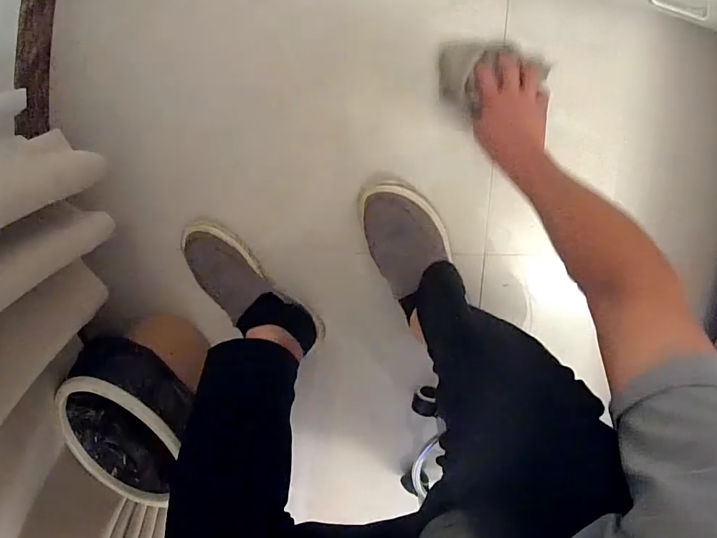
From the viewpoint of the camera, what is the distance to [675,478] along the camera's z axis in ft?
0.519

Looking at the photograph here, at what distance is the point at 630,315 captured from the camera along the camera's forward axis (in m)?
0.281

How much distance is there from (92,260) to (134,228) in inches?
4.27

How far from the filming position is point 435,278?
53.0 cm

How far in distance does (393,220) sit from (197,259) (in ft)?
1.013

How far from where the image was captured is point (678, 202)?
22.33 inches

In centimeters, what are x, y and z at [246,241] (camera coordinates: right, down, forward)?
(-18.4, -4.1, 70.2)

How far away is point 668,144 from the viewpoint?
21.40 inches

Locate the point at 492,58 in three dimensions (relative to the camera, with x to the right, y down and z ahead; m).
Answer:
(0.173, -0.291, 0.538)

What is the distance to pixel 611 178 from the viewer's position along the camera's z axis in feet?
1.968

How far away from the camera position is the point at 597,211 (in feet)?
1.156

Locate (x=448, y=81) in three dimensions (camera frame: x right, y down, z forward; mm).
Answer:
(113, -255, 551)

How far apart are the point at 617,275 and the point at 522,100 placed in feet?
0.961

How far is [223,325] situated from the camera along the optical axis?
2.097 feet

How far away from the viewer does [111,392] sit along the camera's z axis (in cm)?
46.9
